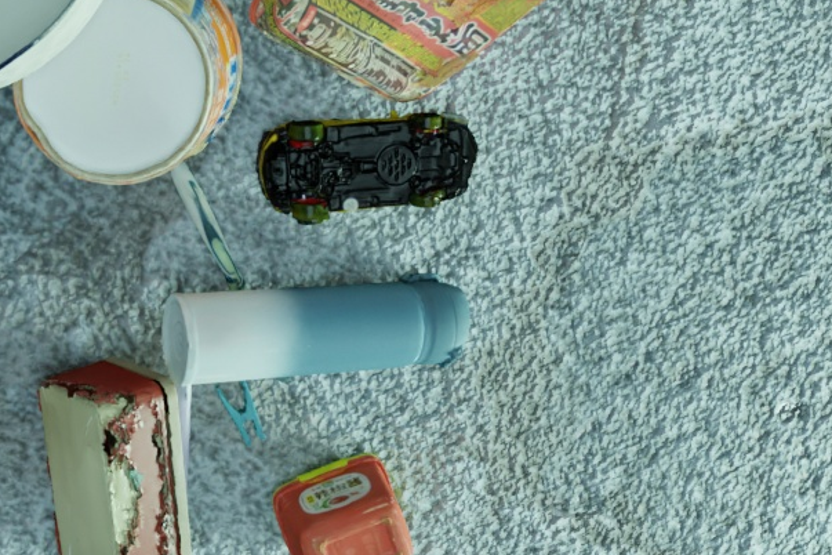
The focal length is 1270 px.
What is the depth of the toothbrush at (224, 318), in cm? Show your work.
Edge pixels: (182, 164), (181, 390)
True size across the view ≈ 16.2 cm
Size in the image = √((182 - 181)² + (390 - 164)²) = 226 px
Distance from the camera = focal length · true size / size in the image = 1270 · 16.2 / 226 = 91.0 cm
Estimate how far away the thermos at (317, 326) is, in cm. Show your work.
Edge pixels: (161, 340), (470, 322)
True size across the view ≈ 21.9 cm
Size in the image = √((470 - 161)² + (340 - 322)²) = 310 px
Distance from the camera = focal length · true size / size in the image = 1270 · 21.9 / 310 = 89.7 cm
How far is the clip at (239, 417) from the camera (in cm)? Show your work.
Edge pixels: (240, 382), (264, 440)
True size across the view ≈ 4.7 cm
Size in the image = √((264 - 240)² + (440 - 382)²) = 63 px
Distance from the camera = focal length · true size / size in the image = 1270 · 4.7 / 63 = 94.7 cm
